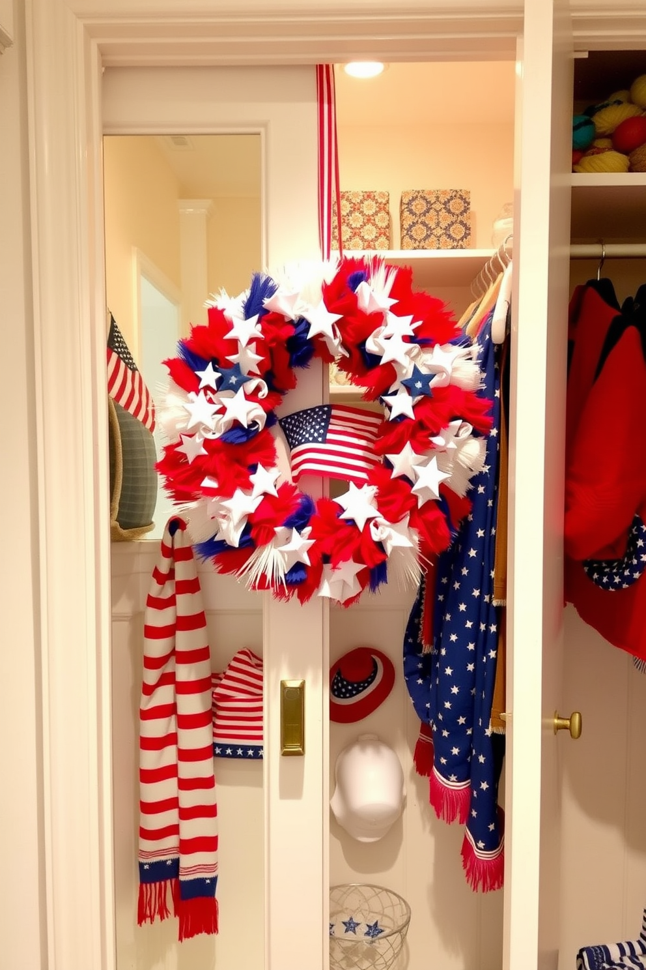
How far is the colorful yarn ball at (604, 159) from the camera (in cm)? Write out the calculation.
Edges: (574, 164), (629, 164)
True span ≈ 10.9 cm
Apparent span = 629 - 574 = 55 px
Focal length ≈ 640 px
Distance from the camera = focal length × true span / apparent span = 640 × 10.9 / 55 = 126.8 cm
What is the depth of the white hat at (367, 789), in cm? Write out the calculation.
Edges: (367, 735), (367, 843)
True span ≈ 24.4 cm
Apparent span = 843 - 735 = 108 px
Distance from the camera = focal length × true span / apparent span = 640 × 24.4 / 108 = 144.6 cm
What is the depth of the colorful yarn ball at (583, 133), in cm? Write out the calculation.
Edges: (584, 114), (583, 151)
True span ≈ 7.5 cm
Apparent span = √((584 - 583)² + (151 - 114)²) = 37 px
Distance from the camera = focal length × true span / apparent span = 640 × 7.5 / 37 = 129.7 cm
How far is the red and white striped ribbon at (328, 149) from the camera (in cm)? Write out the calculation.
Edges: (321, 64), (330, 257)
True span ≈ 34.4 cm
Apparent span = √((330 - 321)² + (257 - 64)²) = 193 px
Distance from the camera = focal length × true span / apparent span = 640 × 34.4 / 193 = 114.1 cm
